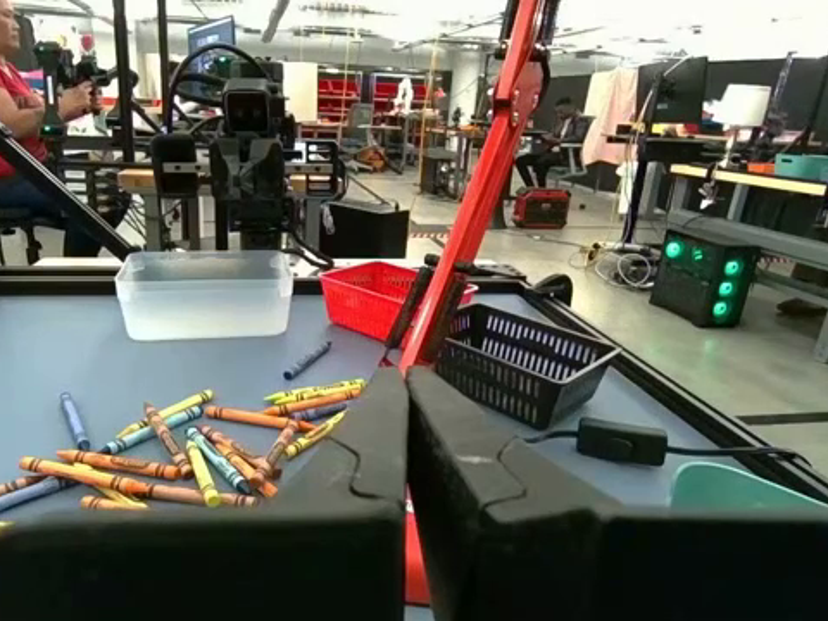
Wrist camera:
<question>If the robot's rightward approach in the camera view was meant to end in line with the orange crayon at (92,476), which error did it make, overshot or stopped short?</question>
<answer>overshot</answer>
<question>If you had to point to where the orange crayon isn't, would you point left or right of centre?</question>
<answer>right</answer>
